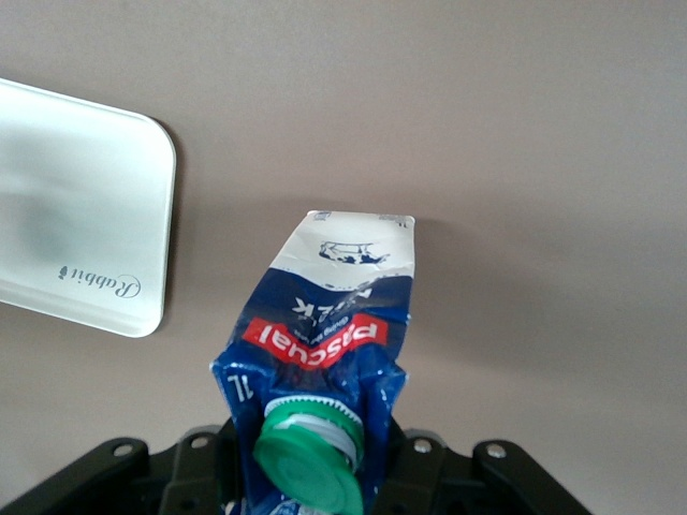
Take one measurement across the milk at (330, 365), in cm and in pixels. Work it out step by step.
True size ≈ 5.7 cm
Edge pixels: (218, 357), (404, 371)
Apparent size = sqrt((404 - 218)^2 + (371 - 357)^2) = 187 px
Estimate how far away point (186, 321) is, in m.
0.419
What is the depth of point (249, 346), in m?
0.134
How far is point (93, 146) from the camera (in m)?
0.365
